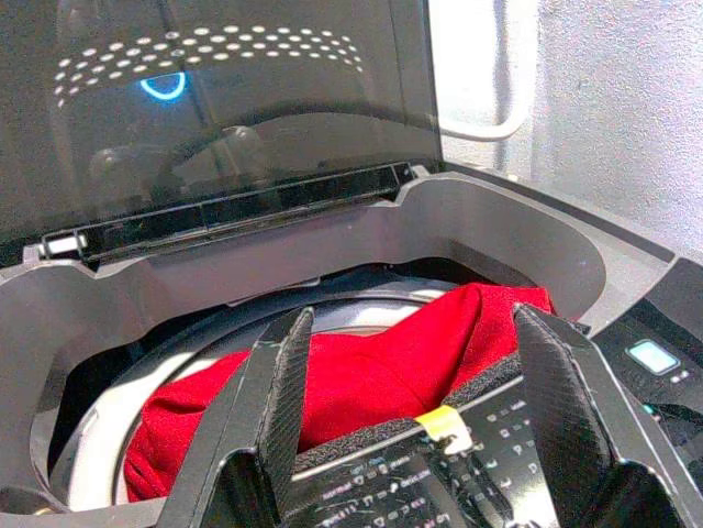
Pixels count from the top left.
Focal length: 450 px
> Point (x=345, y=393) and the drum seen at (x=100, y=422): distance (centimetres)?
21.3
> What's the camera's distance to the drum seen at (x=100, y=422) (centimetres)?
36.2
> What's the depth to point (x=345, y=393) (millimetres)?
297
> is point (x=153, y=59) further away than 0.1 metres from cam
Yes
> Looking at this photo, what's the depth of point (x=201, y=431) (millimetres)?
72
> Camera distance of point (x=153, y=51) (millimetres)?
365
